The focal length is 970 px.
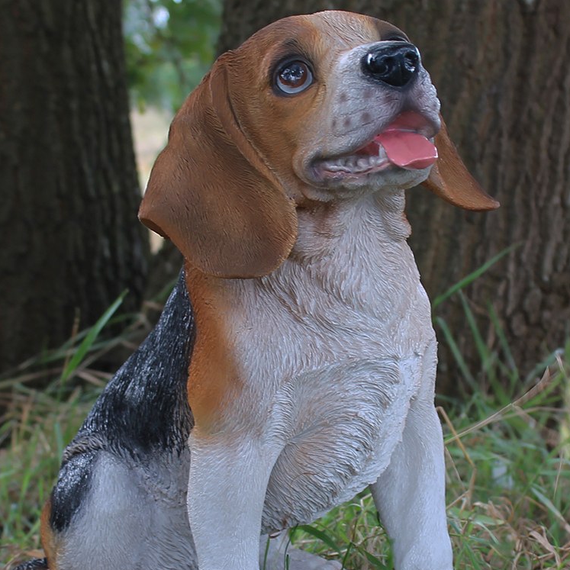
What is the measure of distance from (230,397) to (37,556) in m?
0.91

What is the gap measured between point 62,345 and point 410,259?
6.64 feet

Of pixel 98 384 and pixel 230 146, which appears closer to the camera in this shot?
pixel 230 146

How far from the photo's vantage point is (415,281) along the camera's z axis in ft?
5.70

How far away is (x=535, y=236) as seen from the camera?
2.99 metres

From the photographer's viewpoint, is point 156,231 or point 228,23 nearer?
point 156,231

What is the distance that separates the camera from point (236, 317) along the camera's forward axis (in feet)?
5.27

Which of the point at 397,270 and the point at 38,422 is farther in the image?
the point at 38,422

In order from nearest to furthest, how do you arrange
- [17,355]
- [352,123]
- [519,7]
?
[352,123] < [519,7] < [17,355]

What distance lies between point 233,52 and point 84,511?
867 mm

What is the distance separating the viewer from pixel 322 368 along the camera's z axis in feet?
5.28

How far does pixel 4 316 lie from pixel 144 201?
1.91m

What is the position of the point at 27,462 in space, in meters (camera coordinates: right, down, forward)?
(-0.77, 0.53, 2.86)

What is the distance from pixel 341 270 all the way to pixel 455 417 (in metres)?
1.38

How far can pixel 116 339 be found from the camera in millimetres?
3169

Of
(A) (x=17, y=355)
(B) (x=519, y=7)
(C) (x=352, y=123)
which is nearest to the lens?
(C) (x=352, y=123)

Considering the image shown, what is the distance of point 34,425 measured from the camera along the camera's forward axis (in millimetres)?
3143

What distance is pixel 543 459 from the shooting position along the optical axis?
2.66 m

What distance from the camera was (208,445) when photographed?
1596 millimetres

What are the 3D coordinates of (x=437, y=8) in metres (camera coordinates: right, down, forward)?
(0.43, -0.78, 2.76)

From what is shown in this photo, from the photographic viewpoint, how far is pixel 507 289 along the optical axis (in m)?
2.99

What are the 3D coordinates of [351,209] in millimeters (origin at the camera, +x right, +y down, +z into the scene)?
(111, -126, 1632)

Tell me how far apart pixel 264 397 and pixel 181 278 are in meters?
0.35
